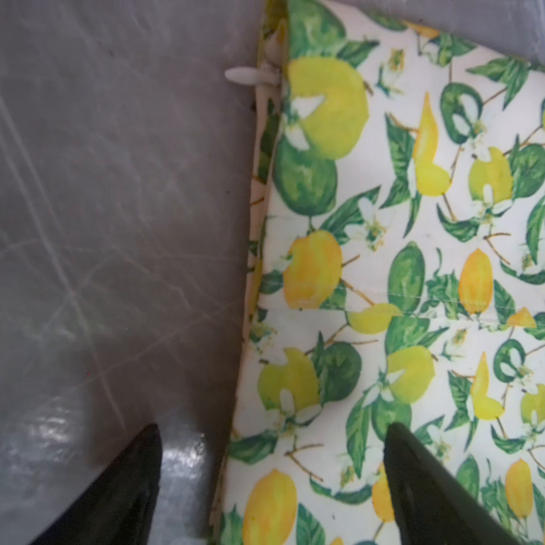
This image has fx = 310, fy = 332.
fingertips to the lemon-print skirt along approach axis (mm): 45
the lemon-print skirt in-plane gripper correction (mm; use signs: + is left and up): (-83, 30)
